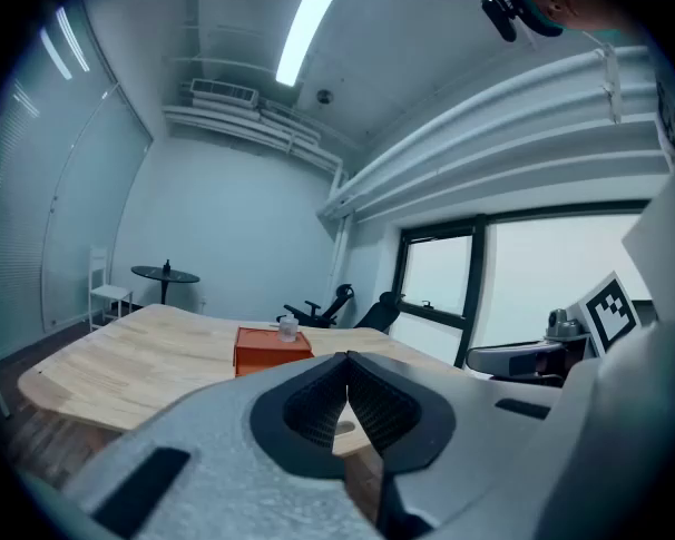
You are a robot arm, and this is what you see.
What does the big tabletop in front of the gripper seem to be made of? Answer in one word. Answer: Wood
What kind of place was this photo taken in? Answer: An indoor office-like room
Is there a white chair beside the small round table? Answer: Yes, on its left
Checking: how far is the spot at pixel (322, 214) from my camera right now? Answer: Looks like 2.57 m.
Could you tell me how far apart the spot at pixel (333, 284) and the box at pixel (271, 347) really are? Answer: I get 1.78 m.
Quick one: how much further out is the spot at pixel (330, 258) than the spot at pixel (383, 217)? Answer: Something like 0.78 m.
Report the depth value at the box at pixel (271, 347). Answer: Somewhere near 0.47 m.
